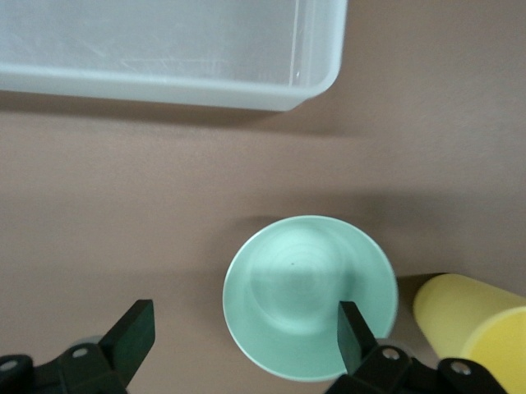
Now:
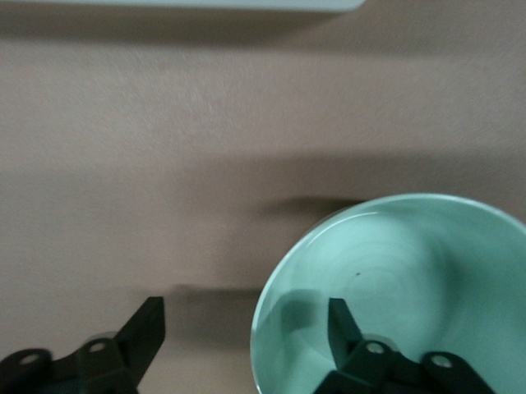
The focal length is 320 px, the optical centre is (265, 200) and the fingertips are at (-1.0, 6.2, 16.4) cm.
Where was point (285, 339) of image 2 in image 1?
[245, 303]
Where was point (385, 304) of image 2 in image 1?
[309, 284]
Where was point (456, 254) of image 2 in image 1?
[349, 252]
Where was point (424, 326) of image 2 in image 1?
[334, 298]
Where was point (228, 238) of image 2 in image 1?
[212, 240]
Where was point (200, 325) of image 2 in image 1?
[191, 293]
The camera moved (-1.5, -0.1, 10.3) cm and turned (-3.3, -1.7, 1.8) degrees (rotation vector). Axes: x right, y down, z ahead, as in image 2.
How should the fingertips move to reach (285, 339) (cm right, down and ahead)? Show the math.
Same point in image 1: (245, 303)
Lens distortion: small
Corrected for the turn = (245, 303) rotated by (3.3, 1.7, -1.8) degrees = (258, 283)
Shift in y = 283 - 339 = -56 px
Pixels from centre = 283 - 200 = 83 px
Depth = (focal length * move down - pixels from centre * move ahead) / shift = (320 * (-0.1) - 83 * 10.3) / (-56) = (-32 - 854.9) / (-56) = -886.9 / (-56) = 15.8 cm
Right of the camera = (x - centre x) * depth / focal length = (285 - 265) * 15.8 / 320 = 1.0 cm
Down from the camera = (y - centre y) * depth / focal length = (339 - 200) * 15.8 / 320 = 6.9 cm
From the fingertips = (right, down, depth) - fingertips = (1.0, 6.9, 15.8) - (-1.0, 6.2, 16.4) = (2.0, 0.7, -0.6) cm
Between the fingers? maybe
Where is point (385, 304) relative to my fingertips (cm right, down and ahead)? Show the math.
Same point in image 1: (309, 284)
Lens distortion: small
Corrected for the turn = (309, 284) rotated by (3.3, 1.7, -1.8) degrees = (320, 263)
Shift in x = 320 - 385 = -65 px
Pixels from centre = 320 - 265 = 55 px
Depth = (focal length * move right - pixels from centre * move ahead) / shift = (320 * (-1.5) - 55 * 10.3) / (-65) = (-480 - 566.5) / (-65) = -1046.5 / (-65) = 16.1 cm
Right of the camera = (x - centre x) * depth / focal length = (385 - 265) * 16.1 / 320 = 6.0 cm
Down from the camera = (y - centre y) * depth / focal length = (304 - 200) * 16.1 / 320 = 5.2 cm
From the fingertips = (right, down, depth) - fingertips = (6.0, 5.2, 16.1) - (-1.0, 6.2, 16.4) = (7.0, -1.0, -0.3) cm
Between the fingers? no
